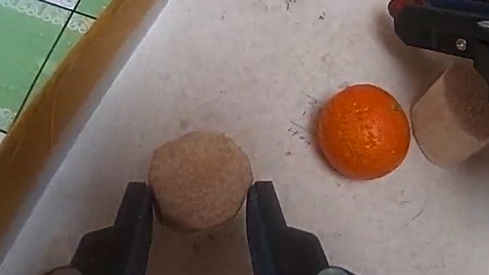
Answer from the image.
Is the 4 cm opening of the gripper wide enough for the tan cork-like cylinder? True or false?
true
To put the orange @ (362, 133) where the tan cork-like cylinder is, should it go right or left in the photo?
left
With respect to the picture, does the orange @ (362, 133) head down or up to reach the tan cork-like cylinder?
down
